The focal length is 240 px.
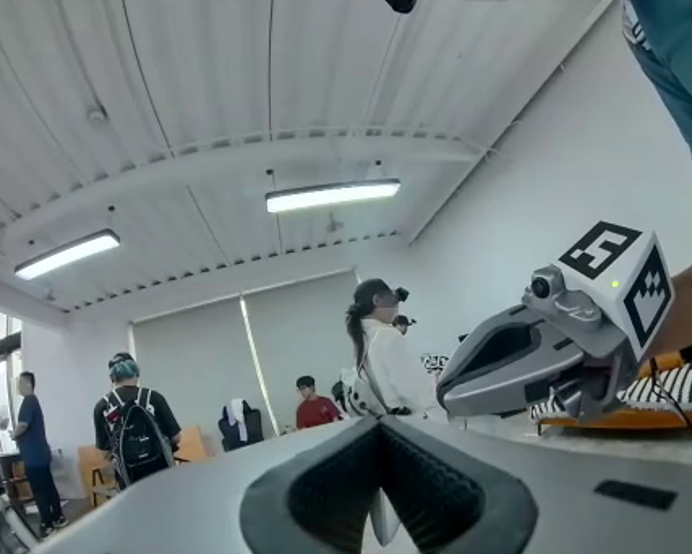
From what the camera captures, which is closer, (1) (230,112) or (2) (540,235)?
(1) (230,112)

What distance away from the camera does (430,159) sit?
6.702ft

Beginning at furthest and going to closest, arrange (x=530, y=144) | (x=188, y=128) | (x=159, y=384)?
(x=159, y=384)
(x=530, y=144)
(x=188, y=128)

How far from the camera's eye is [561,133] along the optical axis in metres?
1.430

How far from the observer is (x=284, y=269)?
3.394 meters

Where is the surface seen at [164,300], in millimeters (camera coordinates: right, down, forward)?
(-2471, 293, 2956)

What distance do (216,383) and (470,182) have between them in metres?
4.018

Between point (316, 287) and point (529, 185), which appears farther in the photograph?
point (316, 287)

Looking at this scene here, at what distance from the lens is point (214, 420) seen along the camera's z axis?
2732 millimetres

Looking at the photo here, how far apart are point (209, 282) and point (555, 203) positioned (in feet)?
13.186

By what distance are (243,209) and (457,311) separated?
9.590ft

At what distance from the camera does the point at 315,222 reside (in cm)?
291.9

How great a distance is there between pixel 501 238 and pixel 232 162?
2580mm

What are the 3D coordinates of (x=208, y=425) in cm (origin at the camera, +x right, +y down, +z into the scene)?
(-183.2, 189.5, 268.6)

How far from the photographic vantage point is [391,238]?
3864 mm

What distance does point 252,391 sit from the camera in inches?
116.52

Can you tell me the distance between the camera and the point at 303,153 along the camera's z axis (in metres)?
1.728

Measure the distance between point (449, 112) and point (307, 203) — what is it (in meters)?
1.467

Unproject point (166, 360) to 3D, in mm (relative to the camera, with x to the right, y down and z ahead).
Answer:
(-2465, 1096, 2862)

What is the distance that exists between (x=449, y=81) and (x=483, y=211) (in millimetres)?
1422

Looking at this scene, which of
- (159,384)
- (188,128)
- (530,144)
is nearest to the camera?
(188,128)

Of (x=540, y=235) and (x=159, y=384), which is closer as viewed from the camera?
(x=540, y=235)

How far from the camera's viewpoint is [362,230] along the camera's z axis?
3452 mm
